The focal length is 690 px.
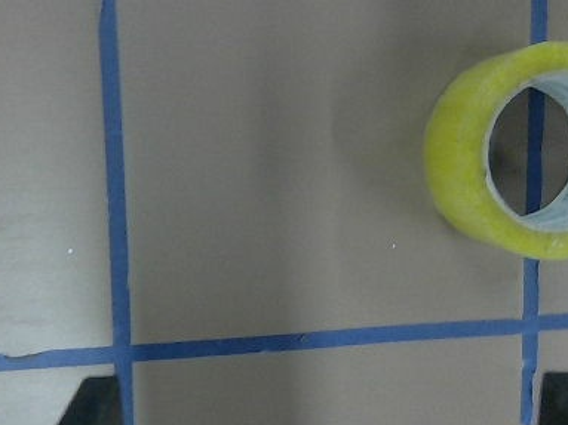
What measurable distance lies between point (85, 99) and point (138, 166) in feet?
0.146

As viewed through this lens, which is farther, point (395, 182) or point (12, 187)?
point (395, 182)

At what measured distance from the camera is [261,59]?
1.242 ft

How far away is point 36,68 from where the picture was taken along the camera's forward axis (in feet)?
1.192

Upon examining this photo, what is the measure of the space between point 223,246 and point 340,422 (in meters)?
0.126

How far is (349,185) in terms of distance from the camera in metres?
0.393

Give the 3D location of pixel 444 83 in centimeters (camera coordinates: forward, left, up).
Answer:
(39.4, -9.0, 7.3)

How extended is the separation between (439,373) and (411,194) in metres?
0.109

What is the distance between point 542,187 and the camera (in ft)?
1.342

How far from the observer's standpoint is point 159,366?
1.276 feet

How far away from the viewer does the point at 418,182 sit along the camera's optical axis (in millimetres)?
399

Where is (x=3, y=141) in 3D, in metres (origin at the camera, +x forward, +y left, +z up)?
(0.365, 0.148, 0.037)

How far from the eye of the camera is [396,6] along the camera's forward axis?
0.385 meters

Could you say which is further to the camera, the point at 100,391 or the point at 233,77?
the point at 233,77

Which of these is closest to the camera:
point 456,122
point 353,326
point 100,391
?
point 100,391

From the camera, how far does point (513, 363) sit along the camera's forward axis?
1.371 ft

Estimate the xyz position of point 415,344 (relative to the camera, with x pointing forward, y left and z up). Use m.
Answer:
(0.408, -0.078, -0.078)

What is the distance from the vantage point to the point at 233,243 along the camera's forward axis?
0.387m

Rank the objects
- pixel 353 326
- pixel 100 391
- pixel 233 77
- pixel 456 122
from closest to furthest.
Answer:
pixel 100 391, pixel 456 122, pixel 233 77, pixel 353 326

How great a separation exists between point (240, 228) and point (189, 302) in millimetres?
51

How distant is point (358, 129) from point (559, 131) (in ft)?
0.396

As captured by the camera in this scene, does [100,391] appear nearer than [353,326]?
Yes

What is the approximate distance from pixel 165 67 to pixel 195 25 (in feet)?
0.089
